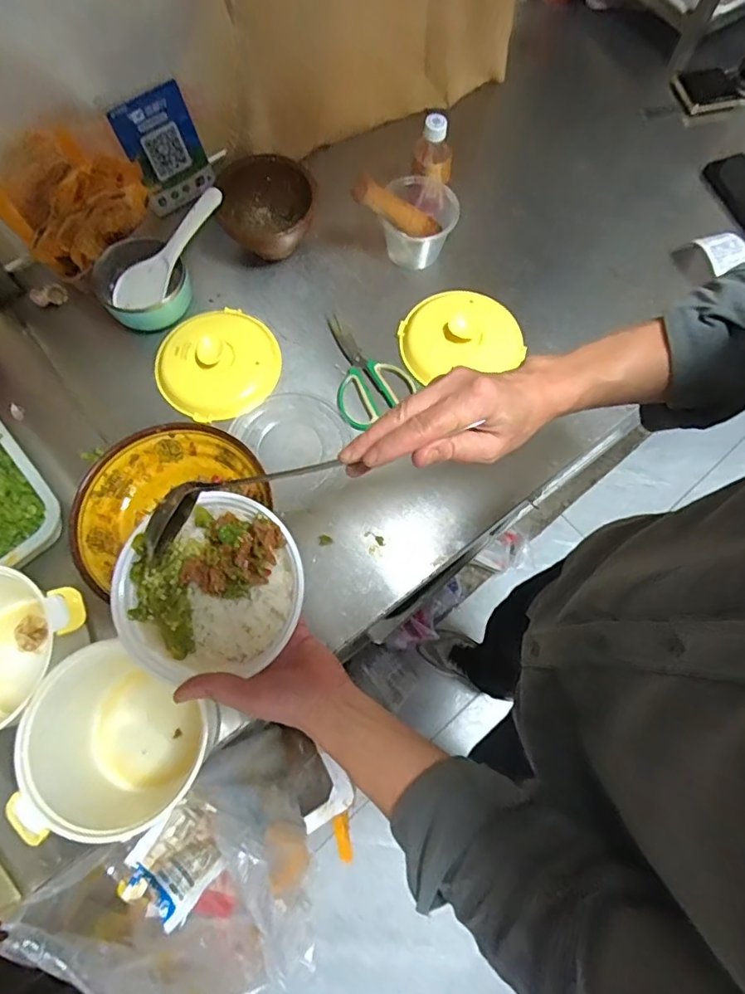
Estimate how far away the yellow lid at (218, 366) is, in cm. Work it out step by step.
Endpoints: (154, 366), (282, 366)
Actual size ≈ 17.9 cm
Size in pixels = 282 - 154 = 128 px
Focal length ≈ 540 px
Distance from the camera = focal length * actual size / size in pixels = 540 * 17.9 / 128 = 75.5 cm
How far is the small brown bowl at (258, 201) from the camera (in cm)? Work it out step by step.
Endpoints: (267, 153), (267, 261)
Actual size ≈ 16.3 cm
Size in pixels = 261 - 153 = 108 px
Distance from the camera = focal length * actual size / size in pixels = 540 * 16.3 / 108 = 81.5 cm
